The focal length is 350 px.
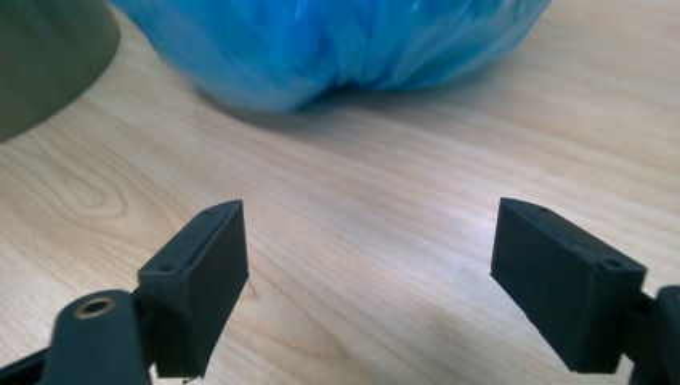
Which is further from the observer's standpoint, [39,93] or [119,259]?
[39,93]

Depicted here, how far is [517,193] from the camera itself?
0.147 m

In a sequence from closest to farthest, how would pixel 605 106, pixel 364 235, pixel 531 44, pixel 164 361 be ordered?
1. pixel 164 361
2. pixel 364 235
3. pixel 605 106
4. pixel 531 44

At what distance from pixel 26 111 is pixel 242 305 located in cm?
16.4

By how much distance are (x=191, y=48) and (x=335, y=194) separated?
0.087 metres

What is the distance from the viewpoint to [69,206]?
0.159 m

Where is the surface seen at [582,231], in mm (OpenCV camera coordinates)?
(54, 8, 76)

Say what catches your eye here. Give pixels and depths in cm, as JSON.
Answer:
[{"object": "bin", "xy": [40, 55], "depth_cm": 17.7}, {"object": "bag", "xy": [337, 40], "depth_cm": 13.5}]

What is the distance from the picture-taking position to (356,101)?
18.2cm

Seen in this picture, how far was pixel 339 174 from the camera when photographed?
0.520ft

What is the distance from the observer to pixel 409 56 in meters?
0.146

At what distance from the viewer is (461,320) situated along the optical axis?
0.122 metres

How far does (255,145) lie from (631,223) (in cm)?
16.4

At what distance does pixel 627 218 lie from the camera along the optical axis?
0.451ft

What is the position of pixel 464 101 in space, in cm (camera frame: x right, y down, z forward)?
(6.4, -4.7, 17.7)

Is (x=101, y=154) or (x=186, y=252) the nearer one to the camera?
(x=186, y=252)

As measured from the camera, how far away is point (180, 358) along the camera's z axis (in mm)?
67

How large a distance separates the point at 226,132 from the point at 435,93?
0.110m
